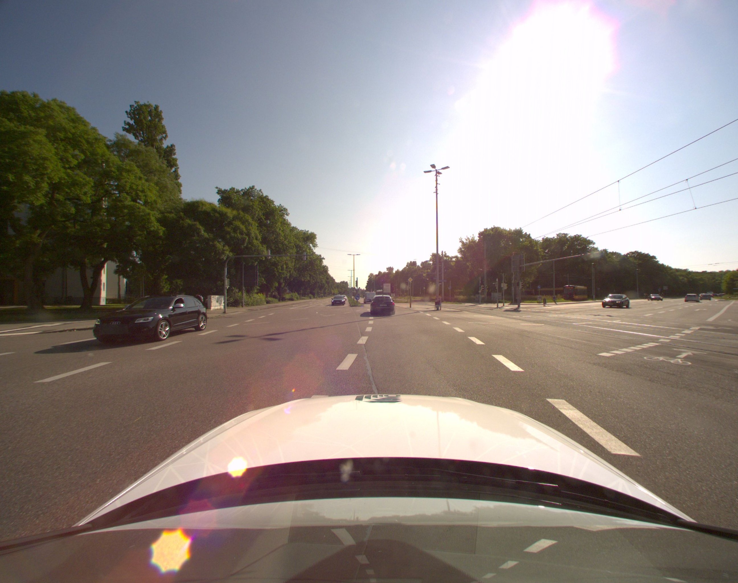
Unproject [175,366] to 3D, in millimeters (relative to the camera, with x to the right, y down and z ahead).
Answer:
(-4435, 1696, 6162)

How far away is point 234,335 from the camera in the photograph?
1115 centimetres

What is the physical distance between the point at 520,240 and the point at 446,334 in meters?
72.3

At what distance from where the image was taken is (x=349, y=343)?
8.82 meters

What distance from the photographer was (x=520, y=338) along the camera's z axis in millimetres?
10017

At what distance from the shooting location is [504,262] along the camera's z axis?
65.3 metres

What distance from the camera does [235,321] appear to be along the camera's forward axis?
1817 centimetres

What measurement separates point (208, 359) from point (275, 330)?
550 cm

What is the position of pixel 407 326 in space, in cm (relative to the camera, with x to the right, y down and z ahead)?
(159, 176, 1331)

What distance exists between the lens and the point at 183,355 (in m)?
7.35

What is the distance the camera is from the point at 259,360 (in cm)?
658

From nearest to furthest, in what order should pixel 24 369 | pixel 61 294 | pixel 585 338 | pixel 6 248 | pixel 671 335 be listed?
pixel 24 369, pixel 585 338, pixel 671 335, pixel 6 248, pixel 61 294

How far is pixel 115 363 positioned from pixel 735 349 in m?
17.5

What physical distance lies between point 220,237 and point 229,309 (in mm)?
8238

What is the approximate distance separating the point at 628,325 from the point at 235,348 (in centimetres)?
1944

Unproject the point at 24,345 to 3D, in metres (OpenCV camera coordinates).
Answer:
(-12.19, 1.91, 9.64)

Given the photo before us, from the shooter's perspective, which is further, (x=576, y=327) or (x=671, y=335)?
(x=576, y=327)

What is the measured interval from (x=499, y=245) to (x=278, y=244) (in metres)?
56.1

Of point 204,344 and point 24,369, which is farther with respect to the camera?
point 204,344

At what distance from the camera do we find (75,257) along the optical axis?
24213mm

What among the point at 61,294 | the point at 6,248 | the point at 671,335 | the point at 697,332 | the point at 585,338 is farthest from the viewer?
the point at 61,294

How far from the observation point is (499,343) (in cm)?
875

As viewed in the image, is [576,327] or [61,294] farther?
[61,294]
